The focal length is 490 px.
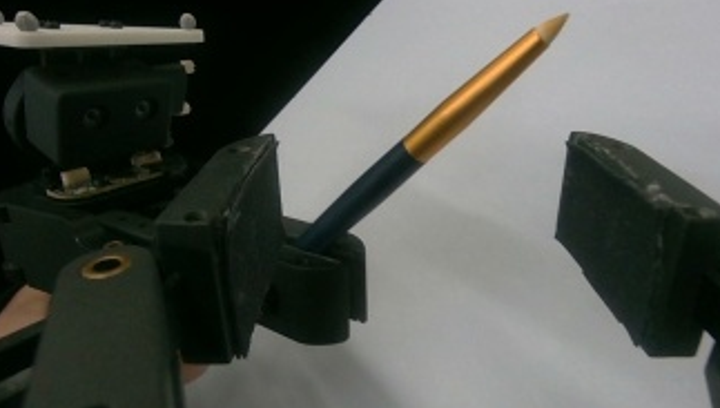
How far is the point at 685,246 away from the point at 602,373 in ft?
0.38

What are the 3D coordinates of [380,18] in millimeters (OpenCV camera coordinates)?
(21, -191, 492)

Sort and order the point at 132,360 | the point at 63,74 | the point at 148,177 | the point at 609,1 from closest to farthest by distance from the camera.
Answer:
the point at 132,360
the point at 63,74
the point at 148,177
the point at 609,1

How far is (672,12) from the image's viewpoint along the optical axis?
24.6 centimetres

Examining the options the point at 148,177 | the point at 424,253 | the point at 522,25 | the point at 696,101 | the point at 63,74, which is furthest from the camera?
the point at 522,25

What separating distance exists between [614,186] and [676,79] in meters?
0.18

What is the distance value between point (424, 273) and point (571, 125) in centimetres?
10.7

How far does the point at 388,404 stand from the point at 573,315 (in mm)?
87

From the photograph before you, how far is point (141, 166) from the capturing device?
0.19m

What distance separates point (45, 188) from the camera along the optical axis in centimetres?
16.7

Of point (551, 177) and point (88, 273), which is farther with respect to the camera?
point (551, 177)

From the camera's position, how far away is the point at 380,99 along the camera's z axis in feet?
1.27

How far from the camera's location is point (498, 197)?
0.24 meters

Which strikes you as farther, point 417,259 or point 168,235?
point 417,259

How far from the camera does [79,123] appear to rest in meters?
0.16

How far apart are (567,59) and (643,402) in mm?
197

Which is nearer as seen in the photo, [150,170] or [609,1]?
[150,170]

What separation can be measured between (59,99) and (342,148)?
9.29 inches

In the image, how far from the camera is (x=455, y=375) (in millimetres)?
200

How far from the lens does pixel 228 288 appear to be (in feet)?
0.25

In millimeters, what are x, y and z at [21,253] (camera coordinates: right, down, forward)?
(-109, 16, 163)

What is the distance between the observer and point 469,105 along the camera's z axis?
0.291 feet

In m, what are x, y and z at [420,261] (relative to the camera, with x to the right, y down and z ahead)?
(0.032, 0.030, 0.252)
